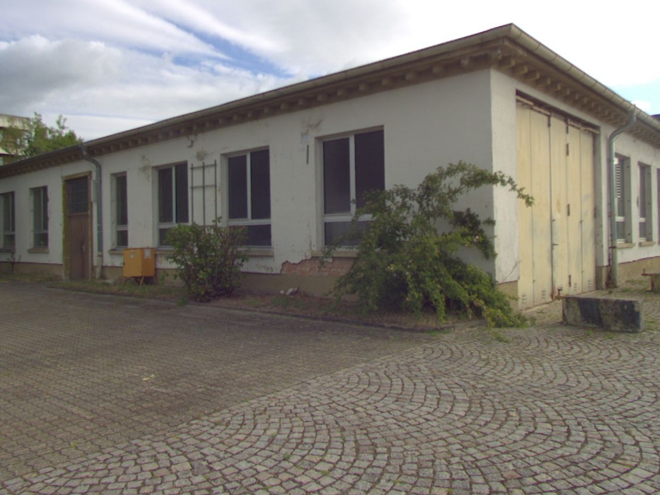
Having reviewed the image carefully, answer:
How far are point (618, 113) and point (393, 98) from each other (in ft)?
21.8

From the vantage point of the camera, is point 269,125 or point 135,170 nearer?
point 269,125

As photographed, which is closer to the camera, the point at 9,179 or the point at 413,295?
the point at 413,295

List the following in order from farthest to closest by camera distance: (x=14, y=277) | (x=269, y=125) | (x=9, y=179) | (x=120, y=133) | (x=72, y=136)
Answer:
(x=72, y=136) > (x=9, y=179) > (x=14, y=277) > (x=120, y=133) > (x=269, y=125)

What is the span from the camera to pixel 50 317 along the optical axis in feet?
32.8

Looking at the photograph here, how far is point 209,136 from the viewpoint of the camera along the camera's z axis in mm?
13060

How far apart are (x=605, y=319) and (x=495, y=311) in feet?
5.19

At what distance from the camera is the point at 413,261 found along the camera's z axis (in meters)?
7.74

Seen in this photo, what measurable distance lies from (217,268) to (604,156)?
9.13 metres

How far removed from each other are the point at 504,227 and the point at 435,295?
1524 millimetres

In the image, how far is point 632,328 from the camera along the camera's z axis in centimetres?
778

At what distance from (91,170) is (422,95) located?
1174 cm

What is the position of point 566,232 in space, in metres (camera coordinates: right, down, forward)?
(4.73, -0.30, 11.39)

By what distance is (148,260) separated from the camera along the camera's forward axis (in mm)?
14466

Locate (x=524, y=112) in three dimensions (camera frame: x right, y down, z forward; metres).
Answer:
(3.40, -2.30, 9.81)

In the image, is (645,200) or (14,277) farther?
(14,277)

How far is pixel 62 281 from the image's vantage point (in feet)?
59.5

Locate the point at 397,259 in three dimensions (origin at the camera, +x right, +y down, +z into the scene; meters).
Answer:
(0.95, 0.16, 7.93)

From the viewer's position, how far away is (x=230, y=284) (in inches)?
435

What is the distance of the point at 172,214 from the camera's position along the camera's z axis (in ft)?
52.0

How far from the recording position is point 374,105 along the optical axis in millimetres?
9985

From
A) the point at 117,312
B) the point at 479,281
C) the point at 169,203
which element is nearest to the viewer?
the point at 479,281

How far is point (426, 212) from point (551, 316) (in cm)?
277
